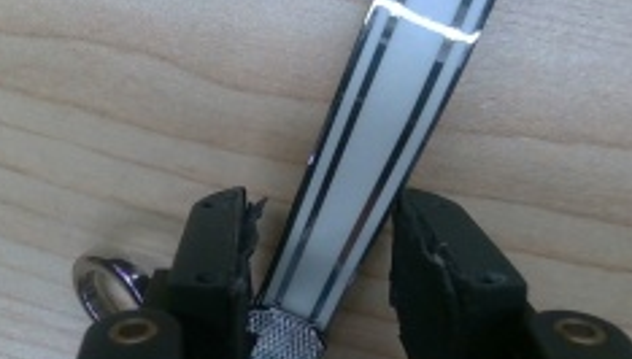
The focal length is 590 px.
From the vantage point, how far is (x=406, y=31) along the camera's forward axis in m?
0.088

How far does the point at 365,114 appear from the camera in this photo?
0.299 ft

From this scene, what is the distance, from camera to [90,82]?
112 mm

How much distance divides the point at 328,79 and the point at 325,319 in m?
0.046

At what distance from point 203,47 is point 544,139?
0.214 ft

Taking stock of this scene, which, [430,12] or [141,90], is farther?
[141,90]

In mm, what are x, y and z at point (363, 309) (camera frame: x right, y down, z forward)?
(9, 26, 115)

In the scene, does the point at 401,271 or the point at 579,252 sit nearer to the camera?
the point at 401,271

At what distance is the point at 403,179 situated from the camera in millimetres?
93

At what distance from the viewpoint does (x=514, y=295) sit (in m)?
0.072

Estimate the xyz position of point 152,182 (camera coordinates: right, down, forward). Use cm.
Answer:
(-3.2, 0.1, 11.4)

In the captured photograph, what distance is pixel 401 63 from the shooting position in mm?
89

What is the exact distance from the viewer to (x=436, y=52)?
89 millimetres

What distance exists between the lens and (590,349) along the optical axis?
0.221 ft

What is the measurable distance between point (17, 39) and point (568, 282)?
11.6 centimetres

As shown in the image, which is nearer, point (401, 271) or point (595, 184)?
point (401, 271)

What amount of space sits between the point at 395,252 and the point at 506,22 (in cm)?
4.8
